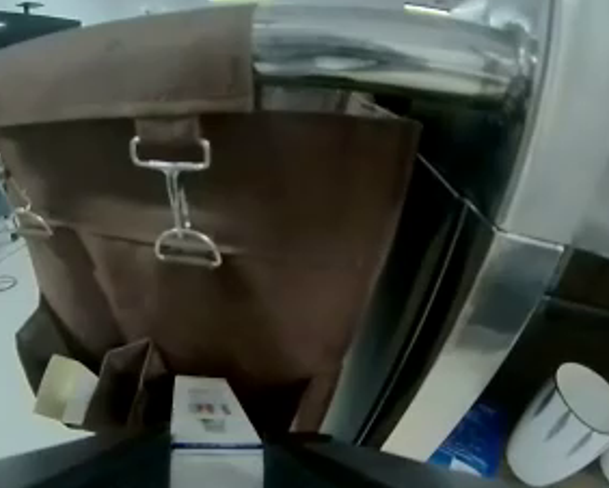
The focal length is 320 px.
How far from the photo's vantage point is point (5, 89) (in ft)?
0.308

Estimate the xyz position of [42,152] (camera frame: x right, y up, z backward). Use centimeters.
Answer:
(-13.0, 5.1, -12.9)

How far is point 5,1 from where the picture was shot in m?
1.750

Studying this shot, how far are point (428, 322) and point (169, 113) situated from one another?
13.0 centimetres

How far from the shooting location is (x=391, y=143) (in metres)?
0.130

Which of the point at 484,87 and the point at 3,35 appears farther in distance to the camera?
the point at 3,35

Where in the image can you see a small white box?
[217, 424]

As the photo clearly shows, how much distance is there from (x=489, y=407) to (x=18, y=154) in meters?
0.450

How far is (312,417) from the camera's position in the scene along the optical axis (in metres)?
0.197

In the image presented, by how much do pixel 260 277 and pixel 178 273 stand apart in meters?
0.046

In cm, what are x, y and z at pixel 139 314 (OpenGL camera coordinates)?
(-10.6, -4.6, -18.9)

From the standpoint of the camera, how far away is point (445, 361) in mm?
118

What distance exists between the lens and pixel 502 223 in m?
0.095

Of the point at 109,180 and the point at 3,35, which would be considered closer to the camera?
the point at 109,180

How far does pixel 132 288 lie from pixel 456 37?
7.67 inches

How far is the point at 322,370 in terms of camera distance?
0.190 meters

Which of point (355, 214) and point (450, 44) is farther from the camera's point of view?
point (355, 214)

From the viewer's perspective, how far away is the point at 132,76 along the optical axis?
3.60 inches
